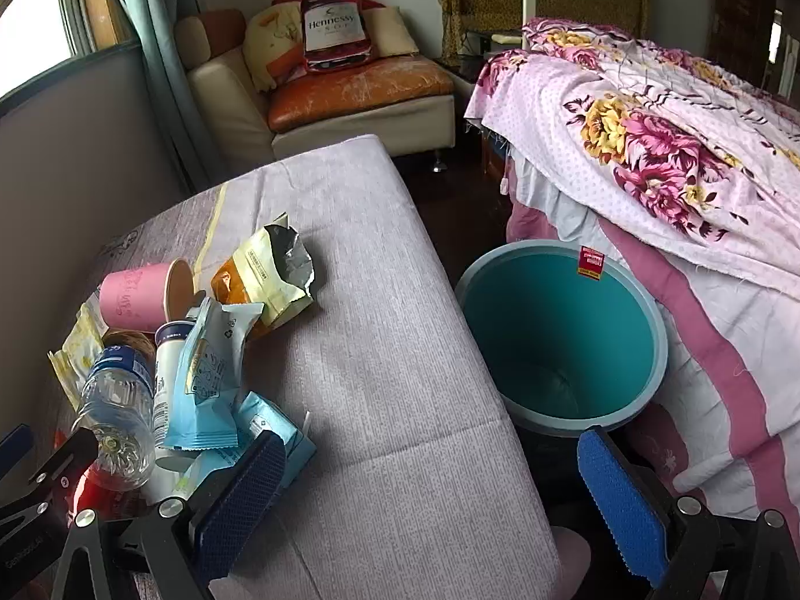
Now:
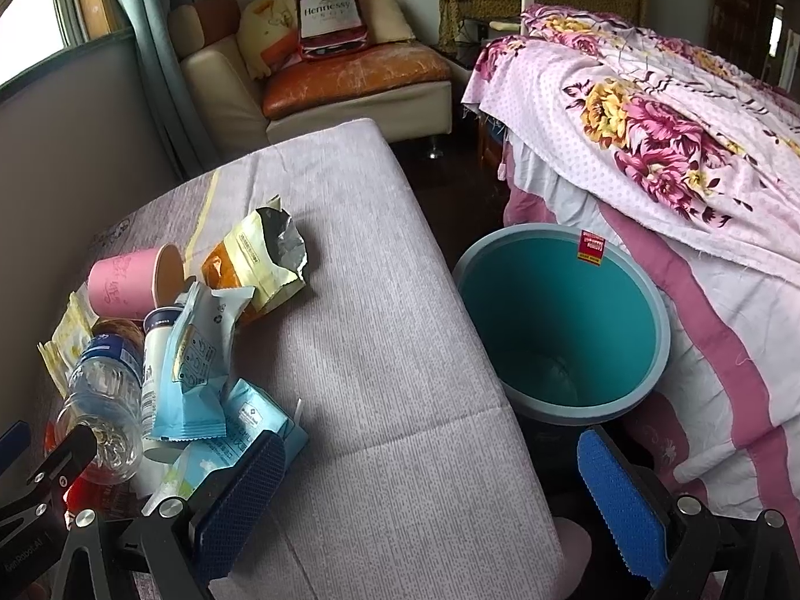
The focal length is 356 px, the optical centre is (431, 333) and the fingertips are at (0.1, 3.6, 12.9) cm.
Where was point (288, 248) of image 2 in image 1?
[296, 265]
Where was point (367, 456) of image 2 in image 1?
[373, 466]
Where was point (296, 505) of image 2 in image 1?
[303, 512]
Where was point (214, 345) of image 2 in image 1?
[225, 359]
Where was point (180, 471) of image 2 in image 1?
[191, 479]
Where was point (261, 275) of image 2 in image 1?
[270, 291]
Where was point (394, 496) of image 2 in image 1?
[398, 504]
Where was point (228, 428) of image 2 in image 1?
[239, 438]
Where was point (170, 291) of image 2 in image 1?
[181, 305]
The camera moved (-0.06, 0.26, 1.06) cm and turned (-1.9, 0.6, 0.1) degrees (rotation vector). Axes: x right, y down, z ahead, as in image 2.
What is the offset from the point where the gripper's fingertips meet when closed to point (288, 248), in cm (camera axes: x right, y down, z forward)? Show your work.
In image 1: (296, 265)
Lens distortion: small
Without the rotation = (296, 265) rotated by (1.9, -0.6, -0.1) degrees = (291, 253)
Disparity in y = 253 - 248 = 5 px, too small to triangulate
Depth ~ 28.2 cm
Right of the camera ~ -12.3 cm
Down from the camera ~ -7.3 cm
From the fingertips = (right, down, depth) - fingertips = (-12.3, -7.3, 28.2) - (0.1, 3.6, 12.9) = (-12.4, -10.9, 15.3) cm
Between the fingers? no
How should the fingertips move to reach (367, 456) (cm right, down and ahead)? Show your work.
In image 1: (373, 466)
Lens distortion: small
Without the rotation = (373, 466) rotated by (1.9, -0.6, -0.1) degrees = (370, 453)
Disparity in x = 370 - 367 = 3 px, too small to triangulate
Depth ~ 20.6 cm
Right of the camera ~ -3.9 cm
Down from the camera ~ 7.6 cm
From the fingertips = (right, down, depth) - fingertips = (-3.9, 7.6, 20.6) - (0.1, 3.6, 12.9) = (-4.0, 4.0, 7.7) cm
Between the fingers? no
